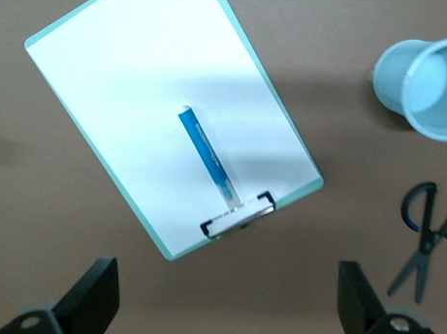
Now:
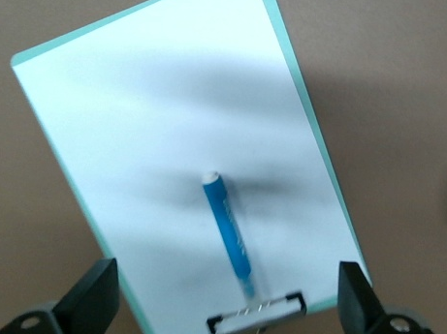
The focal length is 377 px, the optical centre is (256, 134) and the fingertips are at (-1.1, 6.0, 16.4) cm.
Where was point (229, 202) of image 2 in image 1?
[200, 126]
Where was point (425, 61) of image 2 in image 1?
out of view
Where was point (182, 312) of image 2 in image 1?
[181, 221]
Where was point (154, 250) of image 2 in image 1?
[152, 174]
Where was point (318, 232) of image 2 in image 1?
[273, 141]
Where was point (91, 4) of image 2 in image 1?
out of view
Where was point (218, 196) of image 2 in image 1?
[191, 122]
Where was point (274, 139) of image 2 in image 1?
[226, 73]
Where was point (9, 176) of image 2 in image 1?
[35, 134]
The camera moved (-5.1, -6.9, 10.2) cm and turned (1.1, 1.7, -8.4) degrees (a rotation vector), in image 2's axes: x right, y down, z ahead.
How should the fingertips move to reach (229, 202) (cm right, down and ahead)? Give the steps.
In image 1: (200, 126)
Lens distortion: small
Corrected for the turn = (200, 126) rotated by (-1.1, -1.7, 8.4) degrees = (190, 124)
Shift in y = 124 - 202 = -78 px
Pixels from centre = 124 - 134 = -10 px
Depth = (focal length · move down - pixels from centre · move ahead) / shift = (377 · (-6.9) - (-10) · 10.2) / (-78) = (-2601.3 - (-102)) / (-78) = -2499.3 / (-78) = 32.0 cm
Right of the camera = (x - centre x) · depth / focal length = (229 - 256) · 32.0 / 377 = -2.3 cm
Down from the camera = (y - centre y) · depth / focal length = (202 - 134) · 32.0 / 377 = 5.8 cm
From the fingertips = (right, down, depth) - fingertips = (-2.3, 5.8, 32.0) - (-1.1, 6.0, 16.4) = (-1.2, -0.2, 15.6) cm
Between the fingers? no
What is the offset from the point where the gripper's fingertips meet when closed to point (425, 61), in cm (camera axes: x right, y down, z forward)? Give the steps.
In image 1: out of view, so can't triangulate
Estimated depth ≈ 30.2 cm
Right of the camera = (x - centre x) · depth / focal length = (425 - 256) · 30.2 / 377 = 13.5 cm
Down from the camera = (y - centre y) · depth / focal length = (61 - 134) · 30.2 / 377 = -5.8 cm
From the fingertips = (right, down, depth) - fingertips = (13.5, -5.8, 30.2) - (-1.1, 6.0, 16.4) = (14.6, -11.8, 13.8) cm
Between the fingers? no
